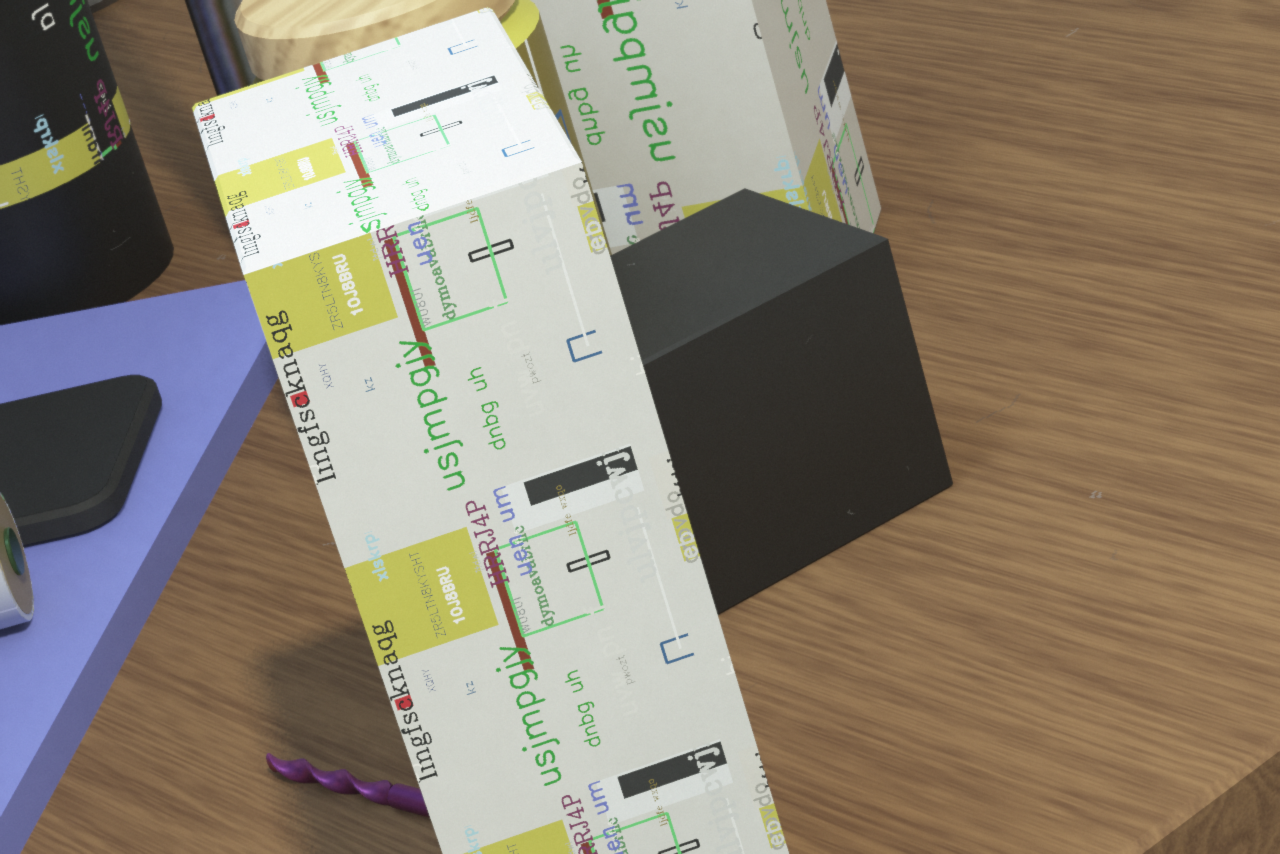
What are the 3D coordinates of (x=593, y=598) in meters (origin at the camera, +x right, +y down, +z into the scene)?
(-0.008, 0.028, 0.650)

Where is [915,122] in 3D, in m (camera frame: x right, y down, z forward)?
(0.075, -0.083, 1.068)

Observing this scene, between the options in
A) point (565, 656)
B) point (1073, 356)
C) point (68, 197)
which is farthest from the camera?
point (68, 197)

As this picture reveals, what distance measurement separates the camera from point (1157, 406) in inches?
34.55

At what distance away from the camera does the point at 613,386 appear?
636 mm

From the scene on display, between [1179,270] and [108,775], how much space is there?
282 millimetres

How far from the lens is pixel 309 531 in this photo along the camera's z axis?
3.081 feet

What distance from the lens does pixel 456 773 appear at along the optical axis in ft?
2.16

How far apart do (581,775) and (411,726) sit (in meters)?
0.03

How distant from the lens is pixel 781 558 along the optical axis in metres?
0.85

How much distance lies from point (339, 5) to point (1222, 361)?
0.21 m

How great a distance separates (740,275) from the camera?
0.84 m

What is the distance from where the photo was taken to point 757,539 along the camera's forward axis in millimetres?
845

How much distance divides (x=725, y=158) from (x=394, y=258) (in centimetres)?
32.8

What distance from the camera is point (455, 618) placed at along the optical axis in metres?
0.65

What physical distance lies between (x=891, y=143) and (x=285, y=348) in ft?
1.50

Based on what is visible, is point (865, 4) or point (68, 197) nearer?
point (68, 197)

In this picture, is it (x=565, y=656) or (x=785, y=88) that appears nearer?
(x=565, y=656)

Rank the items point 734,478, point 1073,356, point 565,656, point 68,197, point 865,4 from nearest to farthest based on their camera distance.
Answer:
point 565,656 < point 734,478 < point 1073,356 < point 68,197 < point 865,4

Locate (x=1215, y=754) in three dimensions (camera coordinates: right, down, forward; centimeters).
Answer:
(10.9, 6.2, 74.2)

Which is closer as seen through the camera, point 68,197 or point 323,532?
point 323,532

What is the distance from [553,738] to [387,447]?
0.06m

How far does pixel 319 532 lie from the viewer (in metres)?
0.94
